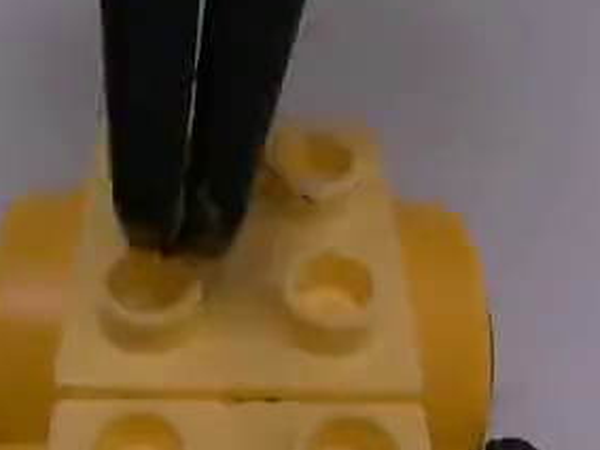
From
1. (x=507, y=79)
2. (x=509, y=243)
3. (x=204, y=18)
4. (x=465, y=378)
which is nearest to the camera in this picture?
(x=204, y=18)

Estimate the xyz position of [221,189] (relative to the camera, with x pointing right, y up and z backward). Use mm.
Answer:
(-6, 3, -68)

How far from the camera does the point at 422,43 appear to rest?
0.175 m

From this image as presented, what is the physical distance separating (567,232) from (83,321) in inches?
3.64

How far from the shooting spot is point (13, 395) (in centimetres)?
7.9

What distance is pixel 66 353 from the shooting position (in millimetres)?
74

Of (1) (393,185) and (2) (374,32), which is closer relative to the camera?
(1) (393,185)

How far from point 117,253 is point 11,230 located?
0.015m

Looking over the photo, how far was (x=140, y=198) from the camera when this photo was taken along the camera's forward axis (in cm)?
6.7

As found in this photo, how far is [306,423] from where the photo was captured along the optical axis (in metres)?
0.071

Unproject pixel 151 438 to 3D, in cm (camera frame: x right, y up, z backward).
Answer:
(-1.3, -1.8, -7.1)

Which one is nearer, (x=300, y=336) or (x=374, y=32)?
(x=300, y=336)

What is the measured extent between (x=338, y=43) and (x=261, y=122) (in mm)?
111

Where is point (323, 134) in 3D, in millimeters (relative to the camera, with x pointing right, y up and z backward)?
(2, 10, -91)

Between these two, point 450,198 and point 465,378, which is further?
point 450,198

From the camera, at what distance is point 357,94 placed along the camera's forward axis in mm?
162

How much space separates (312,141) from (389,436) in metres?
0.034

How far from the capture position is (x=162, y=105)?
64mm

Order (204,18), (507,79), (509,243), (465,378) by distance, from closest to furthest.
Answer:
1. (204,18)
2. (465,378)
3. (509,243)
4. (507,79)

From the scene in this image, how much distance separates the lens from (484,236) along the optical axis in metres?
0.140

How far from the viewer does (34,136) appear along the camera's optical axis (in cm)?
14.5

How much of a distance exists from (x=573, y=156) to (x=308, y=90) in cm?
5.0
